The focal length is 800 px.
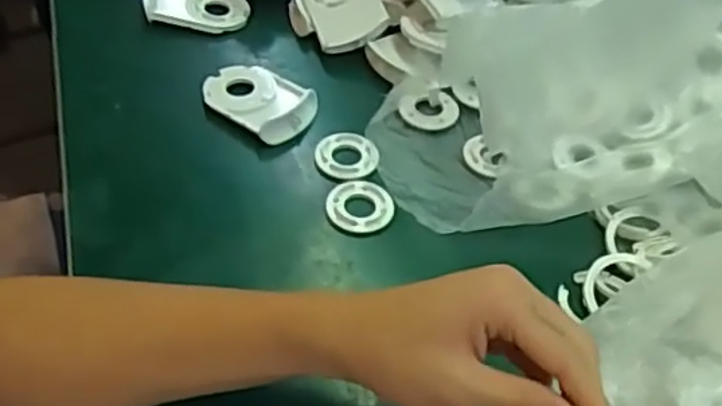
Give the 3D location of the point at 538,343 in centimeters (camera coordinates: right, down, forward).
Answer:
(7.7, 6.1, 34.5)

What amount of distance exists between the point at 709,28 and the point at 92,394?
1.683 ft

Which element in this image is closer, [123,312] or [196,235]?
[123,312]

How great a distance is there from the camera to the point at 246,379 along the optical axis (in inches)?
15.06

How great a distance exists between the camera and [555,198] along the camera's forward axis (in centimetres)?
53.2

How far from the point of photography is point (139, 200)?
0.531m

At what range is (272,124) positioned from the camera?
0.569 metres

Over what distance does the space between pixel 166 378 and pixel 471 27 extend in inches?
11.13

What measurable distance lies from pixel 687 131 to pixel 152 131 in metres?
0.385

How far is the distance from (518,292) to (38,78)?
5.523ft

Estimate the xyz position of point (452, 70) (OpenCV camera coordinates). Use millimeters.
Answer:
(62, -90, 544)

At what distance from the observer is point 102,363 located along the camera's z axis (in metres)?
0.380

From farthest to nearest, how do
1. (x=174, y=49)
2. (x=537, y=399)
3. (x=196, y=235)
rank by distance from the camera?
(x=174, y=49)
(x=196, y=235)
(x=537, y=399)

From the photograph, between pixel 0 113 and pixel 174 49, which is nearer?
pixel 174 49

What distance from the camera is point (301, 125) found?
22.83 inches

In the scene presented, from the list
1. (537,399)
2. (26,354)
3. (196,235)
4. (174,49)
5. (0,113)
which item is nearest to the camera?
(537,399)

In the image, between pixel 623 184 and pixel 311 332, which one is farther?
pixel 623 184

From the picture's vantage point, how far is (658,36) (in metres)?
0.606

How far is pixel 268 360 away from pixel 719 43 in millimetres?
439

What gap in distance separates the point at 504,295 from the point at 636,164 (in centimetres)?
24.0

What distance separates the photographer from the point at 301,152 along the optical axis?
1.887ft

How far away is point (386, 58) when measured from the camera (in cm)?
62.9

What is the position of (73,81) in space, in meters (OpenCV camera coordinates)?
(-0.212, -0.090, 0.589)
